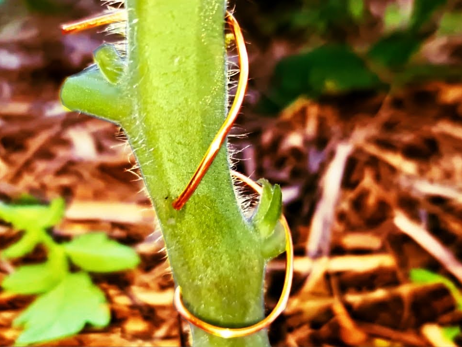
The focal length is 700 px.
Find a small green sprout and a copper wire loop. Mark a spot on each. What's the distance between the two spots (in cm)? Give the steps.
Small green sprout: at (55, 273), depth ~ 17.7 cm
Copper wire loop: at (202, 173), depth ~ 12.3 cm
Offset in the image plane ~ 4.7 cm
Depth offset = 17.7 - 12.3 = 5.4 cm
Straight-line distance = sqrt(offset in the image plane**2 + depth offset**2) = sqrt(4.7**2 + 5.4**2) = 7.2 cm
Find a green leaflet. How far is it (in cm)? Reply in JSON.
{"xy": [18, 212], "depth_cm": 18.5}
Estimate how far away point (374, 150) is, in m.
0.232
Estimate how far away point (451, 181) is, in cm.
21.7
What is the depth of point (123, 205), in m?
0.216
